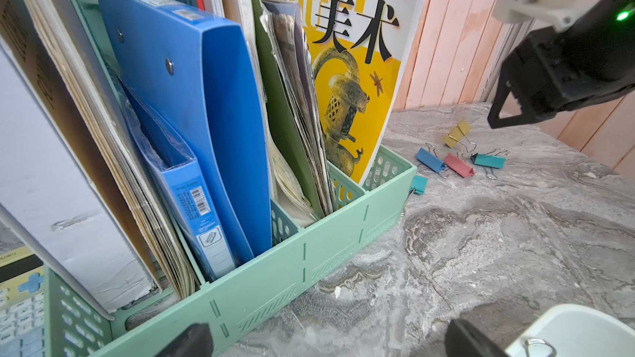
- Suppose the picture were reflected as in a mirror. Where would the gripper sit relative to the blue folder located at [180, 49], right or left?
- left
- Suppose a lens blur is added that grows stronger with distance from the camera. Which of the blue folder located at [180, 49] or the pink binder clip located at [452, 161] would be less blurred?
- the blue folder
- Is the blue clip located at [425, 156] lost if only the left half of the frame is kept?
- yes
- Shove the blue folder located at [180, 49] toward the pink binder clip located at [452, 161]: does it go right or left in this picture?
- right
